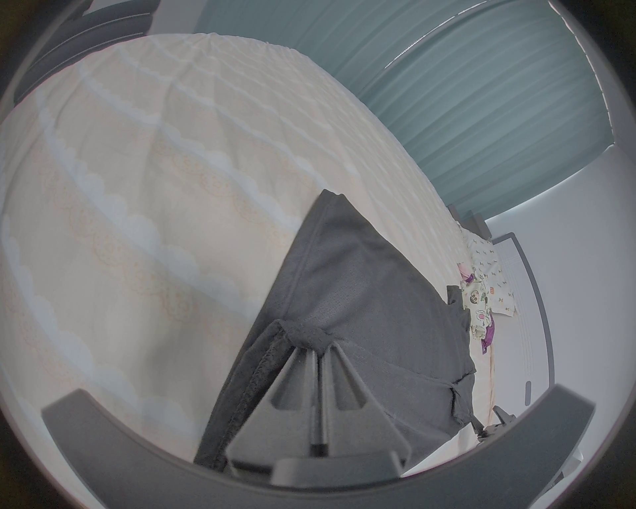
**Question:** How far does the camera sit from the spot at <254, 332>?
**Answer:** Roughly 9.6 cm from the viewpoint.

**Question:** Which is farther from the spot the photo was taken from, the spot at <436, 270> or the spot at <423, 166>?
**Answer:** The more distant is the spot at <423, 166>.

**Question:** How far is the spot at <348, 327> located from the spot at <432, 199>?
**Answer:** I get 85.6 cm.

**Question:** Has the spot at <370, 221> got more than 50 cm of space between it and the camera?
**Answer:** No

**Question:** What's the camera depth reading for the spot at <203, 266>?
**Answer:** The depth is 9.1 cm.

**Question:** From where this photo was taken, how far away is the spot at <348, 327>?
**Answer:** I'd say 13.4 cm.

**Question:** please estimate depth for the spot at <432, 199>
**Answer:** I'd say 71.8 cm.

